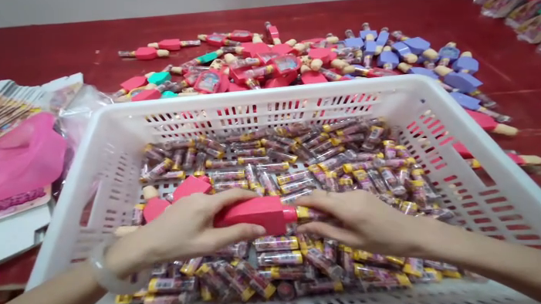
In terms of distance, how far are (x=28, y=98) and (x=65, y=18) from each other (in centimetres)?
107.4

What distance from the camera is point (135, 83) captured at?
0.642m

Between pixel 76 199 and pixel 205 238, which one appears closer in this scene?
pixel 205 238

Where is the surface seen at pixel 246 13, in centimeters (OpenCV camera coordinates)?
(-10.2, -79.2, 95.1)

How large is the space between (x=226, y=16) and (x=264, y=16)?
17.1cm

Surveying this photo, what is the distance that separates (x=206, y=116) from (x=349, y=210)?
334 millimetres

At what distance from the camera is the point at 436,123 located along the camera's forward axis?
0.448 meters

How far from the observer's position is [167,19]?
2.913 ft

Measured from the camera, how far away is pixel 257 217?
0.275 m

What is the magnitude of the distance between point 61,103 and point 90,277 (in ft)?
2.162

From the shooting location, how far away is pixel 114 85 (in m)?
0.653

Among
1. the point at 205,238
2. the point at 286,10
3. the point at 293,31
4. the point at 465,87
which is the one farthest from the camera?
the point at 286,10

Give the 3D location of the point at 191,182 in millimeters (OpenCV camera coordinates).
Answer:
(-156, 78, 478)

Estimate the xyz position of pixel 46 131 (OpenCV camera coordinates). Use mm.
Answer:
(-480, -56, 469)

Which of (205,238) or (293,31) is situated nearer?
(205,238)

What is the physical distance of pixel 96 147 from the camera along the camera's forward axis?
0.364 metres

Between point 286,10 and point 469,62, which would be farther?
point 286,10

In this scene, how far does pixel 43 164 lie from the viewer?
0.480 m

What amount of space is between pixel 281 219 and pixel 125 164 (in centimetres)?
35.7

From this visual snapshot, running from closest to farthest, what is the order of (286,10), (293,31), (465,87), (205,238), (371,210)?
(205,238) → (371,210) → (465,87) → (293,31) → (286,10)

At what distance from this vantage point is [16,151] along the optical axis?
0.503 m

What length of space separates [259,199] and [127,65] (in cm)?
77.9

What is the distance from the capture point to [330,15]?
0.932 metres
